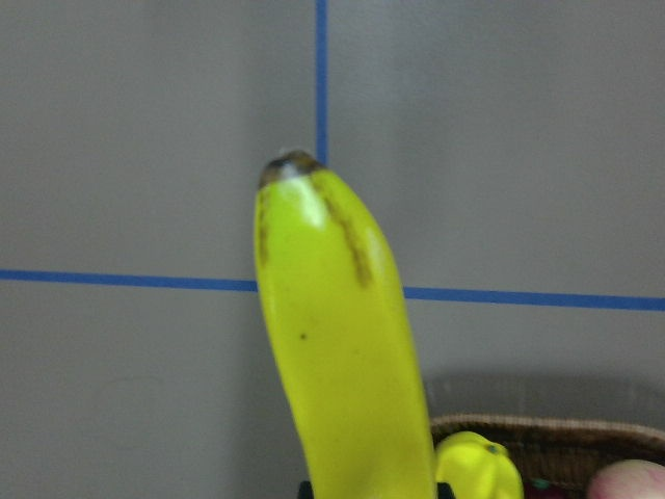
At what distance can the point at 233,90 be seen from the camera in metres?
0.436

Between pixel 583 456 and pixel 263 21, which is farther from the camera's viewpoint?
pixel 263 21

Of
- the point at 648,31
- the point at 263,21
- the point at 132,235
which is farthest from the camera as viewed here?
the point at 132,235

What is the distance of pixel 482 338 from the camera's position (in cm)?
39.8

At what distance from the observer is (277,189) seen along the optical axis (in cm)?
11.8

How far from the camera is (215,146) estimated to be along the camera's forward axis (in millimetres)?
441

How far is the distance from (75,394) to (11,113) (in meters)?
0.291

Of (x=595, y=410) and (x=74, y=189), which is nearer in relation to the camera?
(x=595, y=410)

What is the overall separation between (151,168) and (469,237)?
11.77 inches

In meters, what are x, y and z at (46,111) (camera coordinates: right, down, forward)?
(-0.286, -0.136, 0.477)

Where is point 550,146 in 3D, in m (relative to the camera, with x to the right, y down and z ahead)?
(0.174, -0.081, 0.383)

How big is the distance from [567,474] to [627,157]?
0.255 metres

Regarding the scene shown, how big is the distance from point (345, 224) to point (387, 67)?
333mm

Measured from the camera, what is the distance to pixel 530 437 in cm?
37.8

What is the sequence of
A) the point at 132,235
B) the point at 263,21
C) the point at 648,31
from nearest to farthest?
the point at 648,31, the point at 263,21, the point at 132,235

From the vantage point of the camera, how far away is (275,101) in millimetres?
428

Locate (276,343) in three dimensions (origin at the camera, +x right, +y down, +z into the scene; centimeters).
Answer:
(-1.4, 2.4, 11.8)

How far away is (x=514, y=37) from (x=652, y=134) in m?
0.130

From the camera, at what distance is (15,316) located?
0.491 m

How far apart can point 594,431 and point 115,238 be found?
0.445 m

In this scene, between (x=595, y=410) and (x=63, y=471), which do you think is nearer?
(x=595, y=410)

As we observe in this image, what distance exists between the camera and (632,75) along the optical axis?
0.370 m

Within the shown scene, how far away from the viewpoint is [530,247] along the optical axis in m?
0.389
